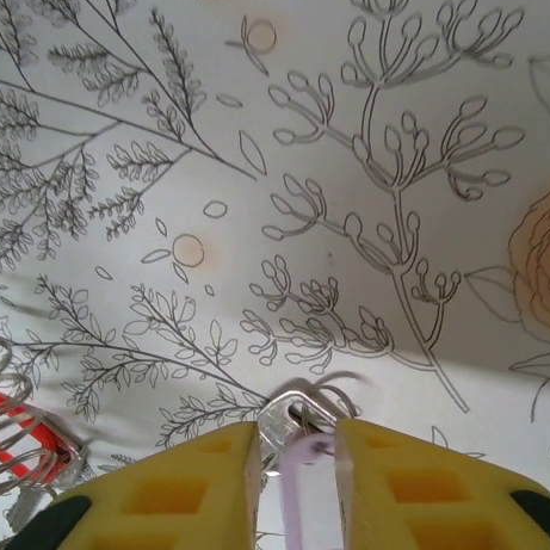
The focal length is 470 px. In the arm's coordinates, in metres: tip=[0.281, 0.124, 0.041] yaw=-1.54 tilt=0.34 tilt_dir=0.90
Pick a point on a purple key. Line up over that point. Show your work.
Purple key: pixel (302, 483)
Going straight down, the gripper lands at: (326, 375)
Offset right in the picture ≈ -0.007 m
Offset up in the picture ≈ -0.035 m
Picture right, in the arm's axes = (cos(yaw), sin(yaw)) = (cos(-1.54), sin(-1.54)) = (0.031, -1.000)
Picture up, in the arm's axes = (-sin(yaw), cos(yaw)) = (1.000, 0.031)
Move = offset right · picture right + offset up · picture up = -0.007 · (0.031, -1.000) + (-0.035) · (1.000, 0.031) = (-0.035, 0.006) m
Goal = tip + move = (0.281, 0.124) + (-0.035, 0.006) = (0.246, 0.130) m
Distance to move = √((-0.035)² + 0.006²) = 0.036 m
Lined up before the move (within 0.02 m)? 0.036 ≥ 0.02, so no
